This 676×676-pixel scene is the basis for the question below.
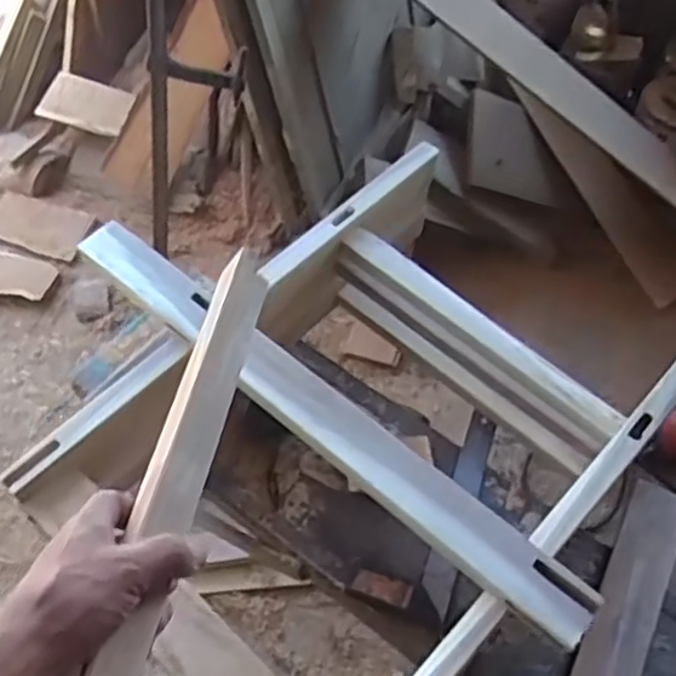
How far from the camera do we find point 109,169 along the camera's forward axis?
1943 millimetres

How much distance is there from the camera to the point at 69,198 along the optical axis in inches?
78.65

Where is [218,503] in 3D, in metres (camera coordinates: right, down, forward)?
(-0.164, 0.227, 1.055)

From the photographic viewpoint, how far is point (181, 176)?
1.913m

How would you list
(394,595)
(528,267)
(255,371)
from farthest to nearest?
1. (528,267)
2. (394,595)
3. (255,371)

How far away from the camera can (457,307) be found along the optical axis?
1.027m

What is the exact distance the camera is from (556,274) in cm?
186.5

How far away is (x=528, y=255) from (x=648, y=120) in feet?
1.380

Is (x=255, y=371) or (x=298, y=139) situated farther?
(x=298, y=139)

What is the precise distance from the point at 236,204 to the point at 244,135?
166 mm

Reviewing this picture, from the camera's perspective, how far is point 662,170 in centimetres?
181.8

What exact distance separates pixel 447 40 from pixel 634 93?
1.588 feet

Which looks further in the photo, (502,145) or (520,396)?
(502,145)

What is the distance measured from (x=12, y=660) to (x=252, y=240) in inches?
64.12

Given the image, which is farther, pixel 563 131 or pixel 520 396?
pixel 563 131

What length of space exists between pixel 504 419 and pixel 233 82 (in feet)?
2.634

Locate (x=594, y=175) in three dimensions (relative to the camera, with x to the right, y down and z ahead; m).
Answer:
(0.579, -0.368, 1.759)

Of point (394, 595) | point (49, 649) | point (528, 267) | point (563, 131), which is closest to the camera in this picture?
point (49, 649)

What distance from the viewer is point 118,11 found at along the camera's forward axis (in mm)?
1875

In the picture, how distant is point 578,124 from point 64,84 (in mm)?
1291

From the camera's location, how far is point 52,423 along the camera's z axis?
5.472ft

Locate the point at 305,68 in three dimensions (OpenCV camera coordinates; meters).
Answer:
(-0.068, -0.571, 1.644)

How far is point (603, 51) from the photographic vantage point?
6.764 feet
